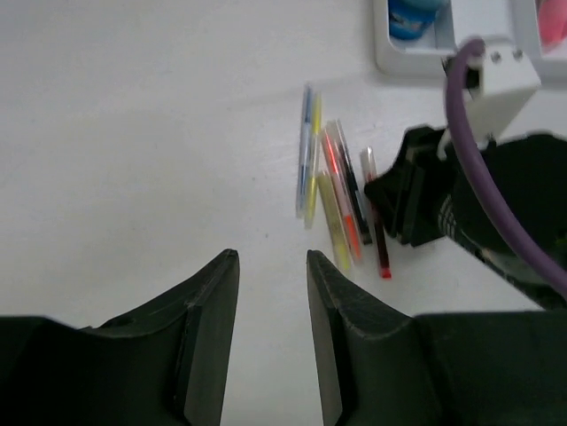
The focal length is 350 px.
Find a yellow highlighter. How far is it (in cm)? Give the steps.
Pixel: (323, 179)
Endpoints: (323, 171), (345, 271)
Span in the image = √((345 - 323)² + (271 - 171)²) = 102 px
Real span ≈ 10.6 cm
Distance = focal length · real span / span in the image = 350 · 10.6 / 102 = 36.4 cm
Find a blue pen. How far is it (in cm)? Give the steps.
Pixel: (307, 95)
Endpoints: (299, 217), (309, 85)
Span in the image = √((309 - 299)² + (217 - 85)²) = 132 px
Real span ≈ 15.0 cm
Distance = focal length · real span / span in the image = 350 · 15.0 / 132 = 39.8 cm
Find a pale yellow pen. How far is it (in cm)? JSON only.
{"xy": [314, 144], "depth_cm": 37.1}
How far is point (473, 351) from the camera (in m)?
0.03
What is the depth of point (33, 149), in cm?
35.7
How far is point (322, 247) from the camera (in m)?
0.36
